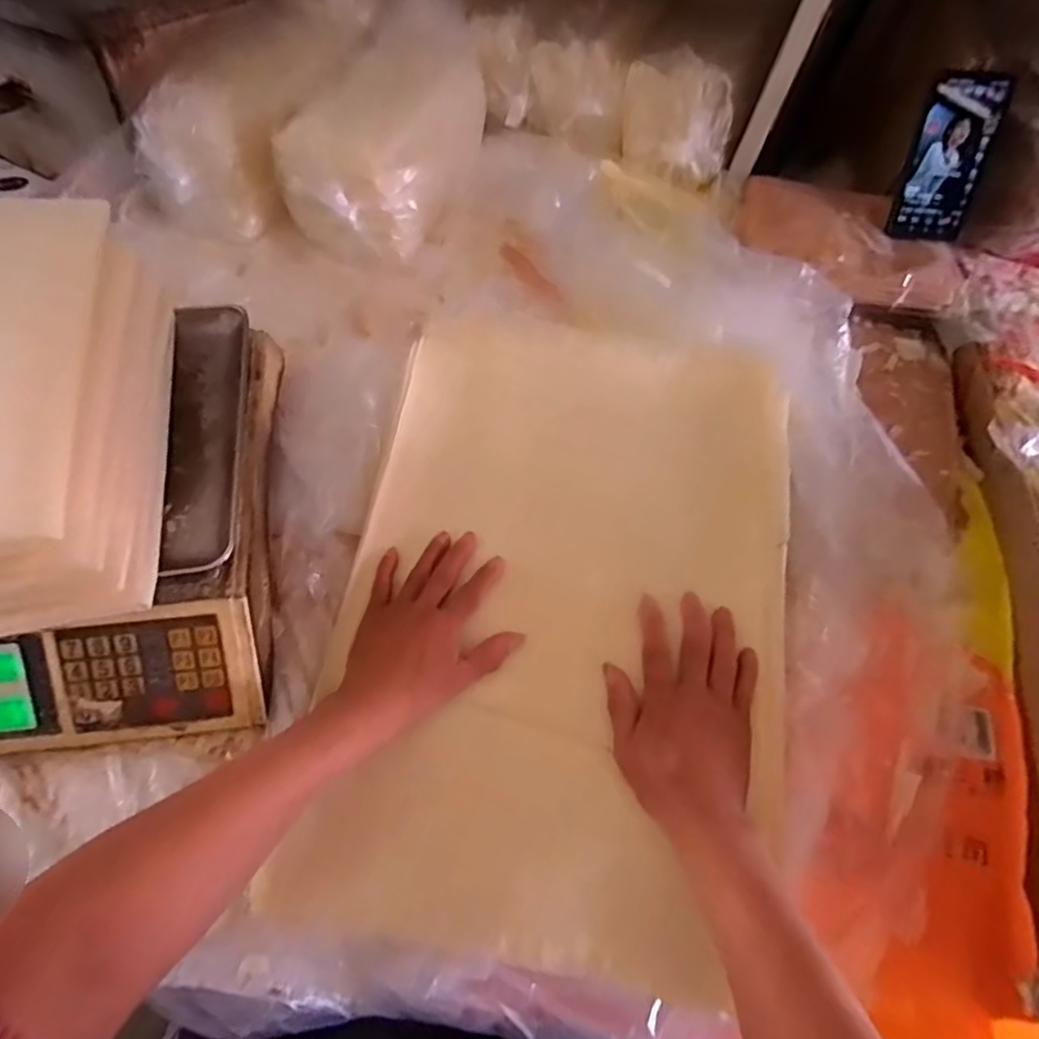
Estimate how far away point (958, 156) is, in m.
0.661
